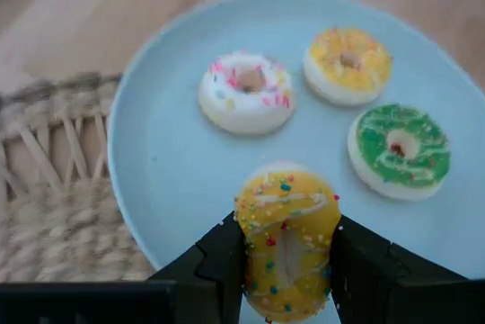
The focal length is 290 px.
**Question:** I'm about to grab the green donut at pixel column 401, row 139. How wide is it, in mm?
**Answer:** roughly 38 mm

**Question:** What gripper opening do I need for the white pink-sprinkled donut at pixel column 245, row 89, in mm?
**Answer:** roughly 41 mm

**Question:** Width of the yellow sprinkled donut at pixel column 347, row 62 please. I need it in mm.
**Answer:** roughly 37 mm

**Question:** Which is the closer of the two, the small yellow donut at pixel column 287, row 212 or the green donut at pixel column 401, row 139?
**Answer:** the small yellow donut

